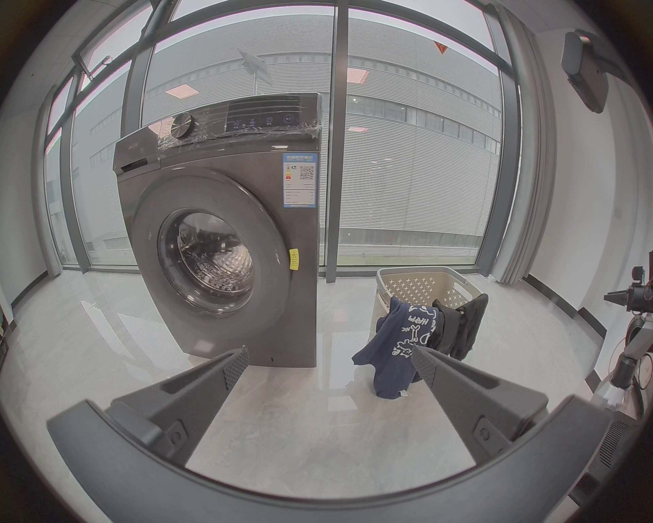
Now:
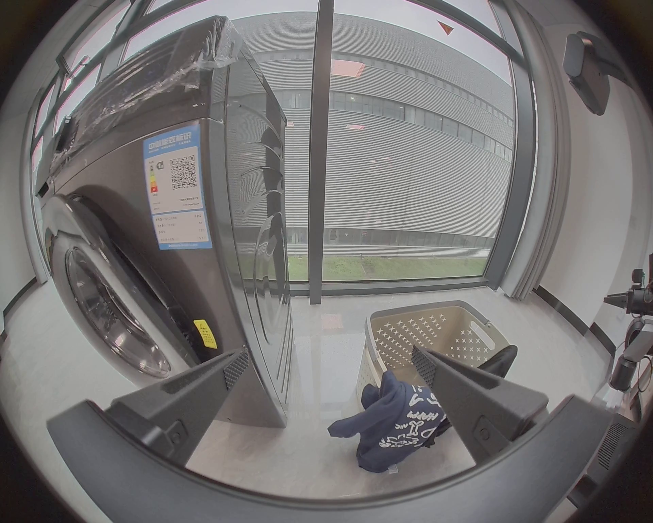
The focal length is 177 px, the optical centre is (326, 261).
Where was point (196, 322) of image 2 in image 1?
[291, 250]
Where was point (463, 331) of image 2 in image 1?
[448, 291]
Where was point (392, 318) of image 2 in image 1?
[395, 276]
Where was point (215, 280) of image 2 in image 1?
[312, 223]
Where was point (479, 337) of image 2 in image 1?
[461, 294]
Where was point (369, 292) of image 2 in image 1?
[375, 274]
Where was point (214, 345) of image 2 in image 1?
[296, 268]
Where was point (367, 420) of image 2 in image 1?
[381, 336]
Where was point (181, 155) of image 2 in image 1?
[306, 165]
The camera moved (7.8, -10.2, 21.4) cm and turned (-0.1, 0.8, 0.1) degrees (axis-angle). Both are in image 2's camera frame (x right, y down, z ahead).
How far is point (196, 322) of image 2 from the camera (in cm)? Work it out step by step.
Match in image 1: (291, 250)
Lens distortion: too large to triangulate
Depth by eye ≈ 18.6 cm
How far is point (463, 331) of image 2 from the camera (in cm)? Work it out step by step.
Match in image 1: (448, 291)
Lens distortion: too large to triangulate
Depth by eye ≈ 47.2 cm
